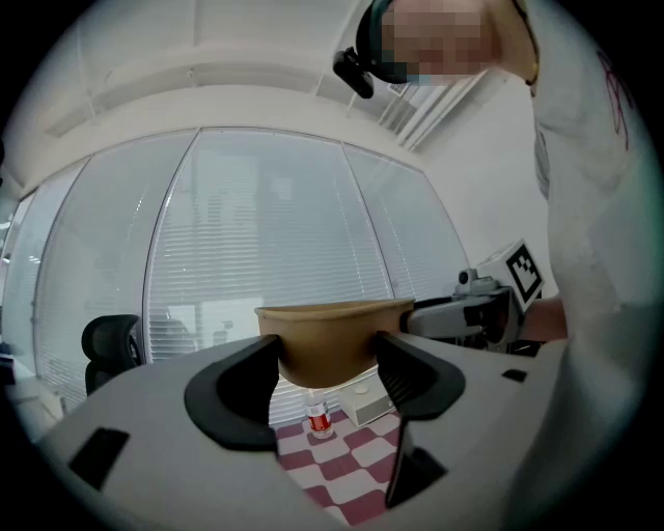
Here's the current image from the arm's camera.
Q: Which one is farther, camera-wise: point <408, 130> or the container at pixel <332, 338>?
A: point <408, 130>
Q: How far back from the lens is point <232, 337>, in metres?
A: ~0.46 m
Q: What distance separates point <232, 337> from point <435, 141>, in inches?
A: ~101 in
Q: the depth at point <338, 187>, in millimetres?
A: ~883 mm
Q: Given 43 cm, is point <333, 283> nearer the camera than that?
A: no
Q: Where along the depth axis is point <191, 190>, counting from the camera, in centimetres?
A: ~55 cm
